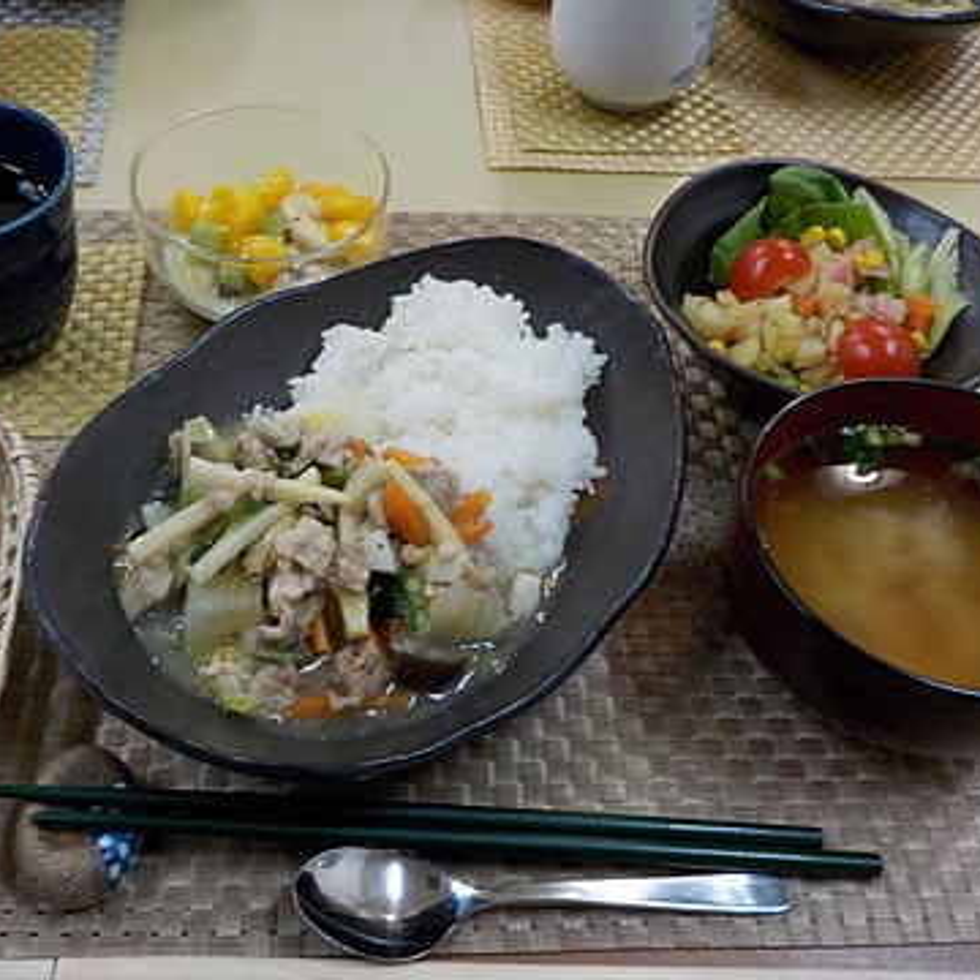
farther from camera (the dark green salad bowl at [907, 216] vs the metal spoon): the dark green salad bowl
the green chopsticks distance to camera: 49 centimetres
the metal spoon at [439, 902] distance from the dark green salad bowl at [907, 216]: 31 centimetres
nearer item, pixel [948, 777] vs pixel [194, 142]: pixel [948, 777]
